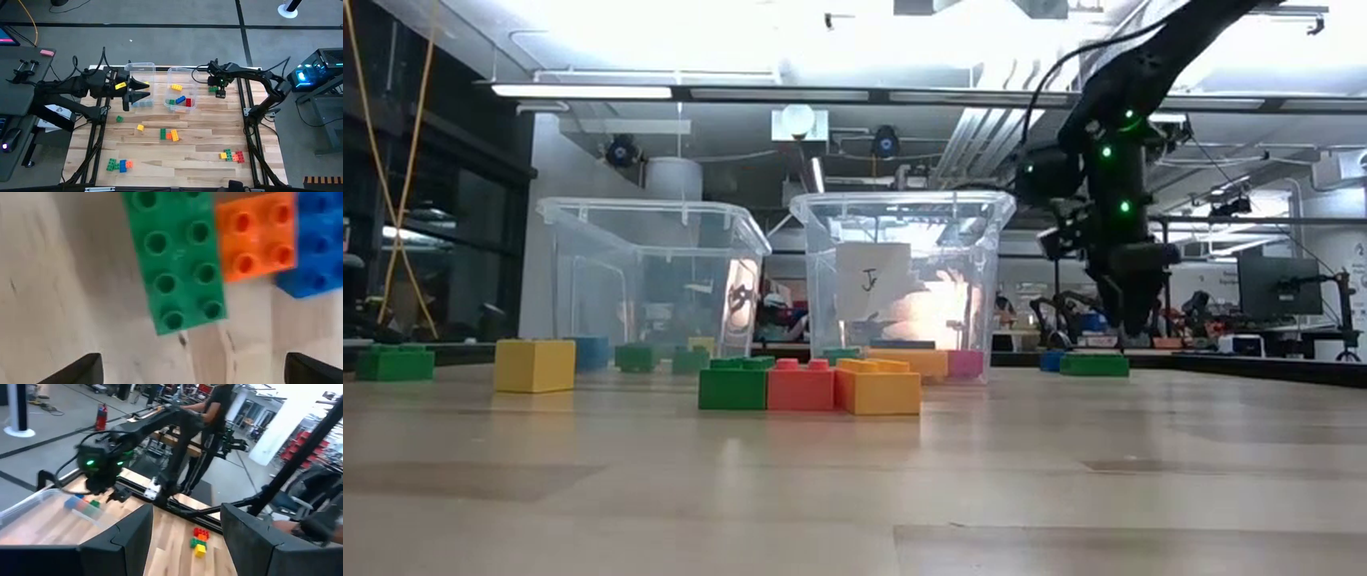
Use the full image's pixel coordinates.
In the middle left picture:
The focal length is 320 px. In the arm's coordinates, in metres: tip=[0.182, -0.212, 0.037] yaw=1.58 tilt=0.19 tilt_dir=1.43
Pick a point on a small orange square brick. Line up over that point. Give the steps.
Small orange square brick: pixel (256, 231)
Going straight down, the gripper lands at: (181, 333)
Gap right in the image ≈ 0.030 m
Gap up in the image ≈ 0.041 m
Image right, in the arm's axes = (cos(yaw), sin(yaw)) = (cos(1.58), sin(1.58)) = (-0.009, 1.000)
Image up, in the arm's axes = (-sin(yaw), cos(yaw)) = (-1.000, -0.009)
Move = gap right × image right + gap up × image up = 0.030 × (-0.009, 1.000) + 0.041 × (-1.000, -0.009) = (-0.041, 0.030) m
Goal = tip + move = (0.182, -0.212) + (-0.041, 0.030) = (0.141, -0.182) m
Distance to move = √((-0.041)² + 0.030²) = 0.051 m
Already lined up (within 0.02 m)? 0.051 ≥ 0.02, so no
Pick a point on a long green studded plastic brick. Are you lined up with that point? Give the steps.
Long green studded plastic brick: pixel (173, 246)
Going straight down, the gripper lands at: (181, 333)
Gap right in the image ≈ -0.004 m
Gap up in the image ≈ 0.037 m
Image right, in the arm's axes = (cos(yaw), sin(yaw)) = (cos(1.58), sin(1.58)) = (-0.009, 1.000)
Image up, in the arm's axes = (-sin(yaw), cos(yaw)) = (-1.000, -0.009)
Move = gap right × image right + gap up × image up = -0.004 × (-0.009, 1.000) + 0.037 × (-1.000, -0.009) = (-0.037, -0.004) m
Goal = tip + move = (0.182, -0.212) + (-0.037, -0.004) = (0.145, -0.216) m
Distance to move = √((-0.037)² + (-0.004)²) = 0.037 m
Lined up (within 0.02 m)? 0.037 ≥ 0.02, so no
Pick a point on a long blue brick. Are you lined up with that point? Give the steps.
Long blue brick: pixel (325, 214)
Going straight down, the gripper lands at: (181, 333)
Gap right in the image ≈ 0.062 m
Gap up in the image ≈ 0.046 m
Image right, in the arm's axes = (cos(yaw), sin(yaw)) = (cos(1.58), sin(1.58)) = (-0.009, 1.000)
Image up, in the arm's axes = (-sin(yaw), cos(yaw)) = (-1.000, -0.009)
Move = gap right × image right + gap up × image up = 0.062 × (-0.009, 1.000) + 0.046 × (-1.000, -0.009) = (-0.047, 0.062) m
Goal = tip + move = (0.182, -0.212) + (-0.047, 0.062) = (0.135, -0.150) m
Distance to move = √((-0.047)² + 0.062²) = 0.078 m
Lined up (within 0.02 m)? 0.078 ≥ 0.02, so no
